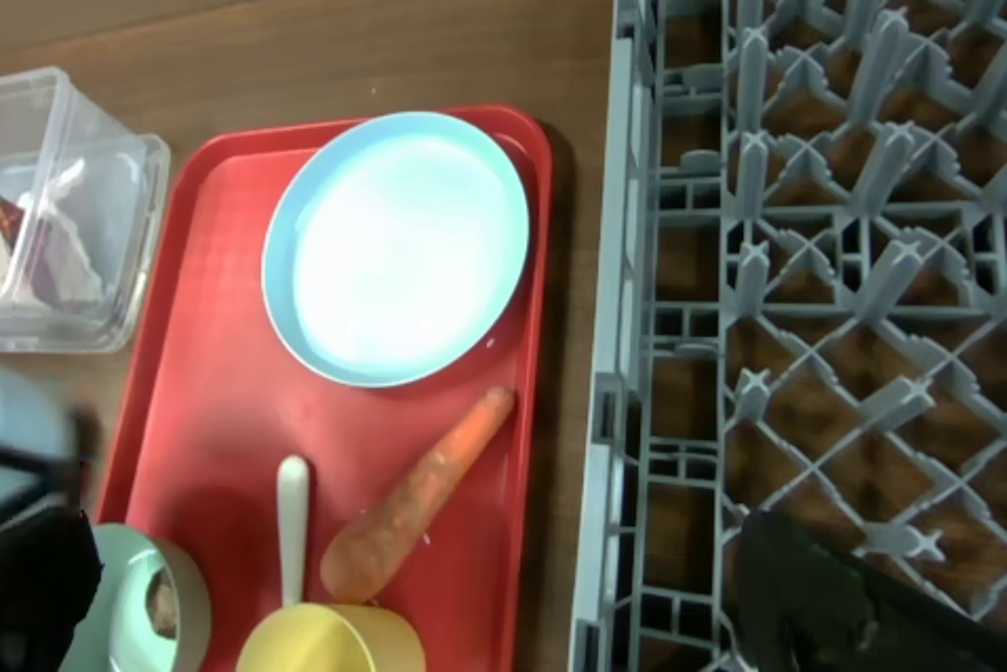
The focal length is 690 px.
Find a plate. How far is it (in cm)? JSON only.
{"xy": [397, 247], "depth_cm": 44.5}
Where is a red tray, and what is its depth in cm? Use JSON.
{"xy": [228, 407], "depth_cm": 46.7}
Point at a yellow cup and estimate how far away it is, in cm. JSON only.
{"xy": [312, 639], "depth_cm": 33.0}
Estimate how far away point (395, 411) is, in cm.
41.5
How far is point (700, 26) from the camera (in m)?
0.401
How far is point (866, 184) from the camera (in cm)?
30.9
